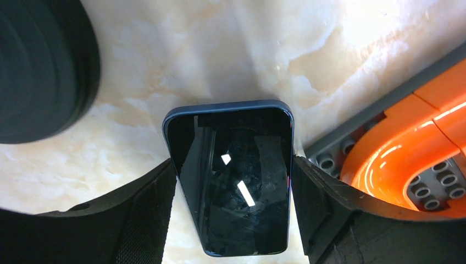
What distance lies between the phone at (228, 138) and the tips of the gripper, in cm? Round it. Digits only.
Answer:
2
